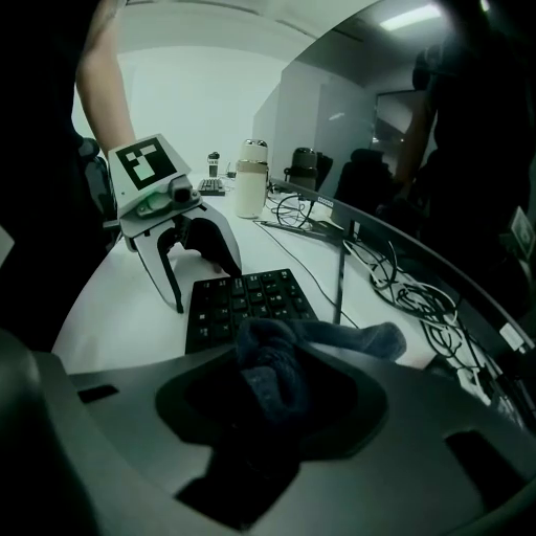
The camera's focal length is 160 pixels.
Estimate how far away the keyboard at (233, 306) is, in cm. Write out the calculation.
True span ≈ 12.3 cm
Endpoints: (188, 319), (299, 288)
Apparent span = √((299 - 188)² + (319 - 288)²) = 115 px
Depth = focal length · true span / apparent span = 160 · 12.3 / 115 = 17.1 cm
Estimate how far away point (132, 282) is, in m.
0.18
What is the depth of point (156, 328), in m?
0.14
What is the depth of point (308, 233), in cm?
35.9
